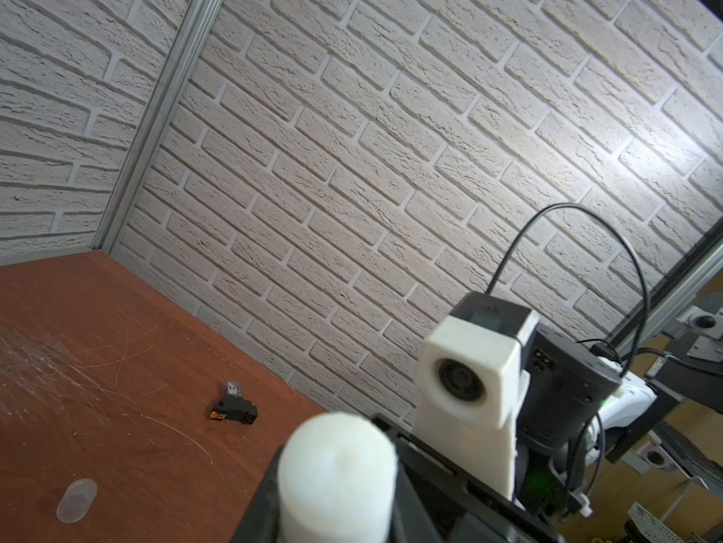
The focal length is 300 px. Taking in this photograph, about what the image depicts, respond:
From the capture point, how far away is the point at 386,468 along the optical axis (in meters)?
0.07

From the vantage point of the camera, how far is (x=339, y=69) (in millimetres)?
582

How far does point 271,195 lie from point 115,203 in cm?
33.8

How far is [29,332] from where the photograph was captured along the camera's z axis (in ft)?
1.23

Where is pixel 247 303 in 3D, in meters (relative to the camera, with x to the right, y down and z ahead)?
(-0.263, 0.070, 0.677)

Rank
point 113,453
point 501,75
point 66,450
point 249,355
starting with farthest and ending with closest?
point 249,355 > point 501,75 > point 113,453 > point 66,450

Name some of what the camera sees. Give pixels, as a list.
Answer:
- clear cap (76, 501)

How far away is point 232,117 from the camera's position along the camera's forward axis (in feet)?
1.98

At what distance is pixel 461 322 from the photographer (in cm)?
13.1

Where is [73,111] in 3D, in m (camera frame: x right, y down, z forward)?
(-0.459, -0.238, 0.455)

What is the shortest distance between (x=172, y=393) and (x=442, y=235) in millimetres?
554

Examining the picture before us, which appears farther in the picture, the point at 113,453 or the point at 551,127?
the point at 551,127

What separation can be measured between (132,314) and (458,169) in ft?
2.17

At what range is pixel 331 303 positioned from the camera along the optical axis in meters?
0.68

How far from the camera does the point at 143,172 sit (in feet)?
2.02

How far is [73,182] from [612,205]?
1001mm

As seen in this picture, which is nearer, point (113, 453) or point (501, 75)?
point (113, 453)

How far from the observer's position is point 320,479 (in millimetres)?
60
